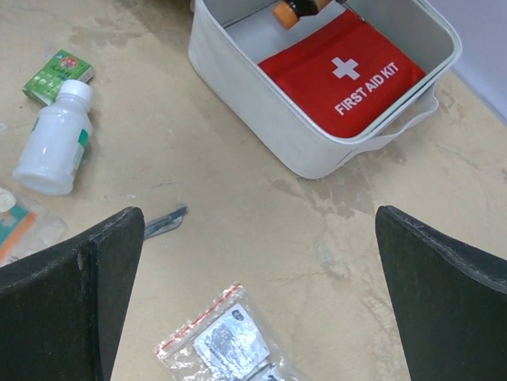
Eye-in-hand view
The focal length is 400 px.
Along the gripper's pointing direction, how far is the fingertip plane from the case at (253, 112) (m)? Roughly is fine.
0.22

